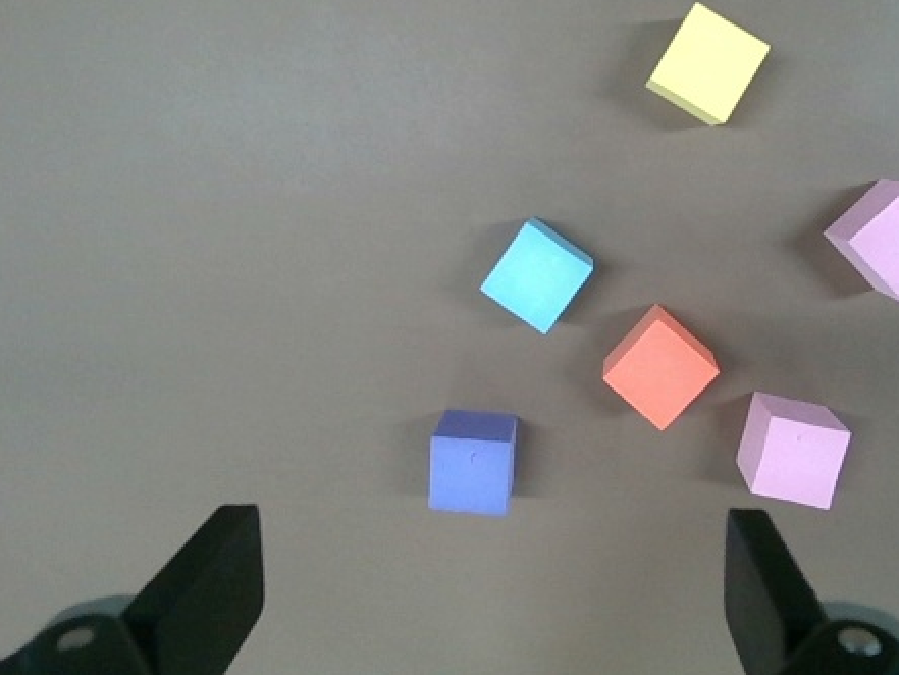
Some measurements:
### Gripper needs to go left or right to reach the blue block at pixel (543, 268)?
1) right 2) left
1)

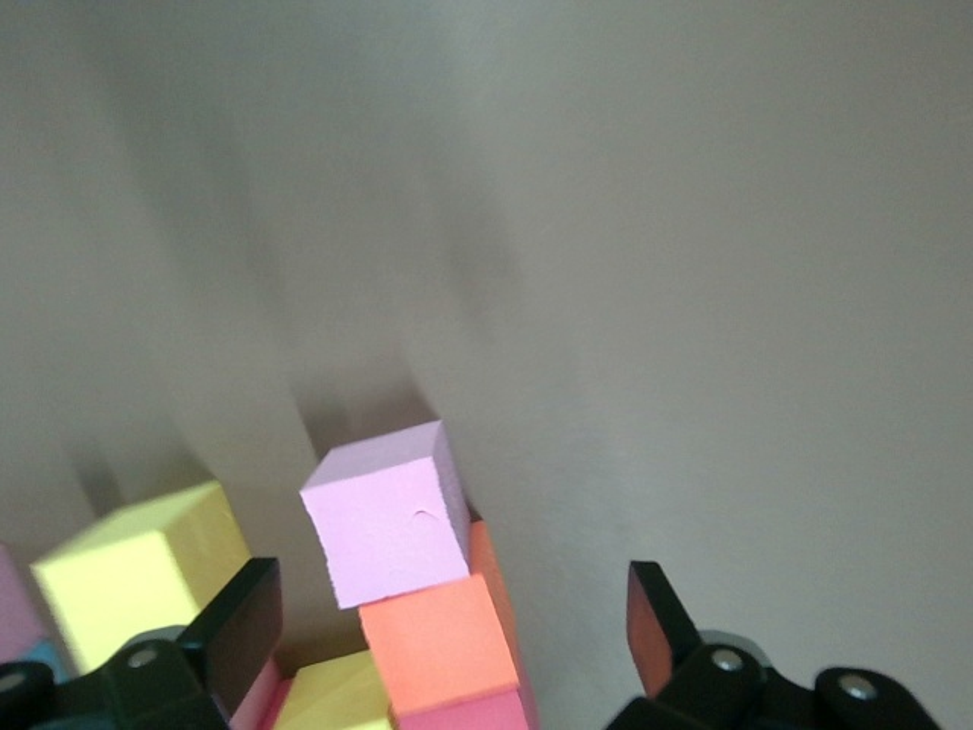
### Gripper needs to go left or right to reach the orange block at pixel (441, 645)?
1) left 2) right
1)

